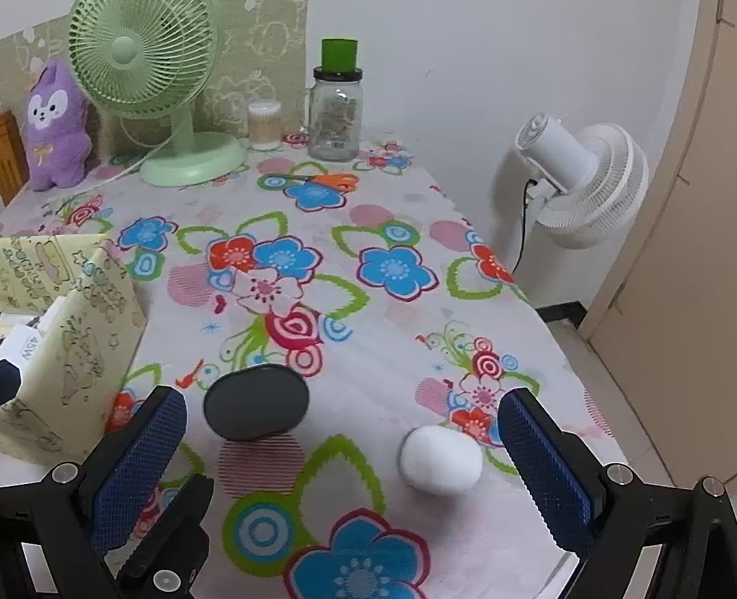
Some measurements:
What's the distance from my viewpoint to the green-lidded jar at [336, 110]?
=> 50.3cm.
How much distance separates the camera from the dark grey oval case at [258, 403]?
=> 24.4cm.
If you stretched a string from the white oval case at [442, 459] straight to the white floor fan at [583, 179], how long would it be?
=> 64.2cm.
Could you estimate how far the white oval case at [442, 459] is from the camera?
=> 22.9cm.
Say whether the point at [417, 473] sits closer to the lens than the purple plush at [56, 129] does. Return a boolean.
=> True
What's the length of the vector from the cotton-swab tub at [264, 125] to the green desk fan at [144, 59]?
=> 25.0cm.
Between the green desk fan at [144, 59] and the white floor fan at [583, 179], which is nearer the lens?
=> The green desk fan.
So how much further back is the point at [643, 120] than the point at [86, 50], then?
=> 49.7cm.
